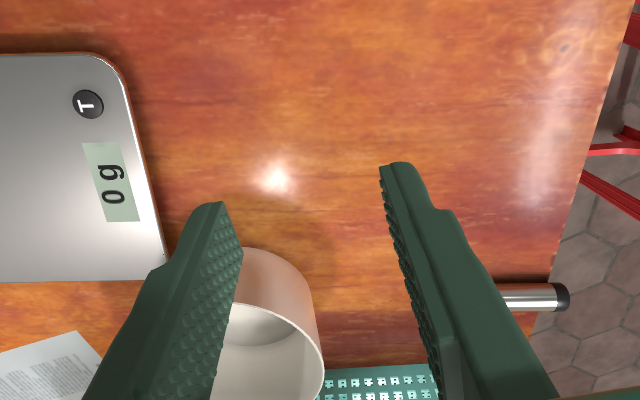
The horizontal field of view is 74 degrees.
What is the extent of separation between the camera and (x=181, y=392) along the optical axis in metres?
0.083

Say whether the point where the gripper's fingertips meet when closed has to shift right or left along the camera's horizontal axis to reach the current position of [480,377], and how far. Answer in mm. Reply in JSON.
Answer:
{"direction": "right", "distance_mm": 27}

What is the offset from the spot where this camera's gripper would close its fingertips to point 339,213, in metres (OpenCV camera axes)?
(0.019, 0.011, 0.173)

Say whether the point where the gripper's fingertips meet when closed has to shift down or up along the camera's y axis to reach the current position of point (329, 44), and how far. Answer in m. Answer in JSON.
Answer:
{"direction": "up", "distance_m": 0.094}

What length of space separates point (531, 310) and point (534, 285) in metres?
0.020

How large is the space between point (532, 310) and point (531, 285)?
0.064 ft

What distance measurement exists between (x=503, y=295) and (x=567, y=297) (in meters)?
0.050

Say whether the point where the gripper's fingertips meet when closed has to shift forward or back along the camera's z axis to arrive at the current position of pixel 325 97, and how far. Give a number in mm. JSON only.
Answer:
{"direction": "forward", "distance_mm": 129}

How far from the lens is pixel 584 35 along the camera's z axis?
0.257m

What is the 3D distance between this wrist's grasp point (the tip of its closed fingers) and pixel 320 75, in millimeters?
145

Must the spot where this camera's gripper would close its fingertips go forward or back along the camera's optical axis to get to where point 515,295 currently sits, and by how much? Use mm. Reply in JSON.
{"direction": "forward", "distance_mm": 189}

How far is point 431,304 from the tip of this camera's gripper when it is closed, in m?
0.077

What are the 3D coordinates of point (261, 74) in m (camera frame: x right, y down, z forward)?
(-0.037, -0.079, 0.268)

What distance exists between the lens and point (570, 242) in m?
1.209

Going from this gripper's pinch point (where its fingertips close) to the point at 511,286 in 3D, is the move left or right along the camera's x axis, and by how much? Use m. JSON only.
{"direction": "right", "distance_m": 0.158}

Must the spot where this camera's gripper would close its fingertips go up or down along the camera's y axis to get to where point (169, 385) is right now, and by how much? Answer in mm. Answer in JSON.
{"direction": "down", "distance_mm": 36}

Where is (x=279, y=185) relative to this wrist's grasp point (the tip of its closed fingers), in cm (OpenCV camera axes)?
(-2.5, -1.0, 16.1)

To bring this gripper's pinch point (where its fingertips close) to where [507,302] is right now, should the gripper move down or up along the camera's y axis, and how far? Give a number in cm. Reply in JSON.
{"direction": "down", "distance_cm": 8.2}

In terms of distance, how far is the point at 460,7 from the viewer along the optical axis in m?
0.249

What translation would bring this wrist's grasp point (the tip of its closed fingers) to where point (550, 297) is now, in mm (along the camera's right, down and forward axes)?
(186, 77, 188)
